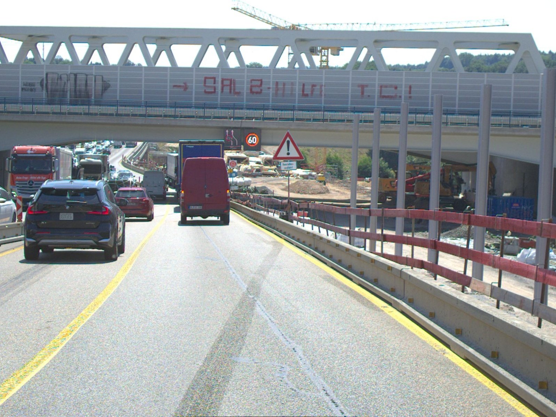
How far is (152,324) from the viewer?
13050mm

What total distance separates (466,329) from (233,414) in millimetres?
3828

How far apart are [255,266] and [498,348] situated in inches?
511

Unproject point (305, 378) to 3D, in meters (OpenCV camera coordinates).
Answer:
(0.22, 1.35, 9.53)

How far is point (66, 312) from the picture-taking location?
14194 millimetres

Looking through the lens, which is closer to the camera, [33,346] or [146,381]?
[146,381]

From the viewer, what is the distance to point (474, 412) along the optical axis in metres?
8.12

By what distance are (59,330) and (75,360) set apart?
2221mm

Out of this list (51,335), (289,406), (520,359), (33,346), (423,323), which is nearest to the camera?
(289,406)

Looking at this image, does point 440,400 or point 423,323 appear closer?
point 440,400

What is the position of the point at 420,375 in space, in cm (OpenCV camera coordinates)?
(116, 135, 971)

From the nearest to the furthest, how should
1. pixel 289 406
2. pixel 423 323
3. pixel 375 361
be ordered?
pixel 289 406 → pixel 375 361 → pixel 423 323

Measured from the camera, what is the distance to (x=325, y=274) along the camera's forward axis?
67.6 ft

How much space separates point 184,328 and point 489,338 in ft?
12.5

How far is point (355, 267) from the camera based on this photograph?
2052 cm

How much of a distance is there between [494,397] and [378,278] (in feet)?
30.3

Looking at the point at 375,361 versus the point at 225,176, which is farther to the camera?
the point at 225,176

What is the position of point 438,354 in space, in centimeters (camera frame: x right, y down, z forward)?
(147, 132, 1090)

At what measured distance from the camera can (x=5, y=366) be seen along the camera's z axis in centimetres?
991

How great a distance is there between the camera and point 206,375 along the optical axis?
9.61 m

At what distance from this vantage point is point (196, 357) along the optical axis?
417 inches

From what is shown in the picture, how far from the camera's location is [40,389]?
29.0ft

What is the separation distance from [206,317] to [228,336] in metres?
1.86
